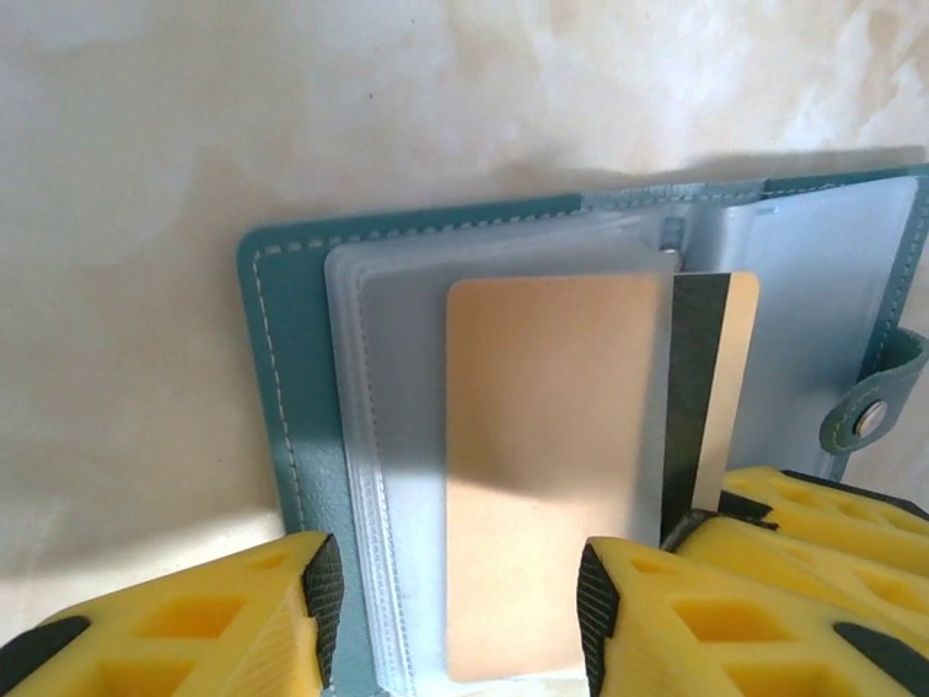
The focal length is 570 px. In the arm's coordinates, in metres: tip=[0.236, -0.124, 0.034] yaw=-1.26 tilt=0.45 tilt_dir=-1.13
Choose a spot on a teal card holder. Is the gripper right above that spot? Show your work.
Teal card holder: pixel (283, 378)
Going straight down, the gripper lands at: (431, 519)
Gap right in the picture: about -0.021 m
Gap up in the picture: about 0.029 m
Picture right, in the arm's axes = (cos(yaw), sin(yaw)) = (cos(-1.26), sin(-1.26)) = (0.306, -0.952)
Picture up, in the arm's axes = (-sin(yaw), cos(yaw)) = (0.952, 0.306)
Move = gap right * picture right + gap up * picture up = -0.021 * (0.306, -0.952) + 0.029 * (0.952, 0.306) = (0.021, 0.029) m
Goal = tip + move = (0.236, -0.124) + (0.021, 0.029) = (0.257, -0.095) m
Distance to move = sqrt(0.021^2 + 0.029^2) = 0.036 m
Lined up (within 0.02 m)? 0.036 >= 0.02, so no
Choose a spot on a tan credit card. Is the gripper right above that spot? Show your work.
Tan credit card: pixel (545, 465)
Going straight down, the gripper lands at: (431, 519)
Gap right in the picture: about 0.020 m
Gap up in the picture: about 0.009 m
Picture right, in the arm's axes = (cos(yaw), sin(yaw)) = (cos(-1.26), sin(-1.26)) = (0.306, -0.952)
Picture up, in the arm's axes = (-sin(yaw), cos(yaw)) = (0.952, 0.306)
Move = gap right * picture right + gap up * picture up = 0.020 * (0.306, -0.952) + 0.009 * (0.952, 0.306) = (0.015, -0.016) m
Goal = tip + move = (0.236, -0.124) + (0.015, -0.016) = (0.251, -0.140) m
Distance to move = sqrt(0.015^2 + (-0.016)^2) = 0.022 m
Lined up (within 0.02 m)? 0.022 >= 0.02, so no
